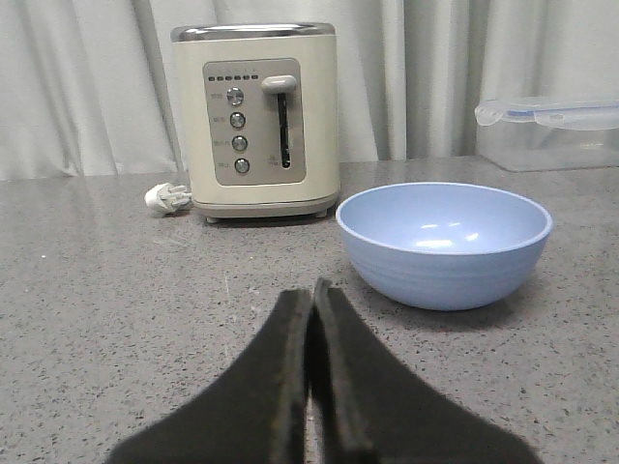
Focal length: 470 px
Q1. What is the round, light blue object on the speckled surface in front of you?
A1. It is a bowl.

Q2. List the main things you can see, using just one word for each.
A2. Toaster, bowl, container, countertop, curtain, plug, gripper

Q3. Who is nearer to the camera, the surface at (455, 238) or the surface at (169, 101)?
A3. surface at (455, 238)

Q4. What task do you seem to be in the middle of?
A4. No task is clearly under way, though I may be about to reach for something on the countertop.

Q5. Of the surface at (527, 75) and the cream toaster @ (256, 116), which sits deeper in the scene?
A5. surface at (527, 75)

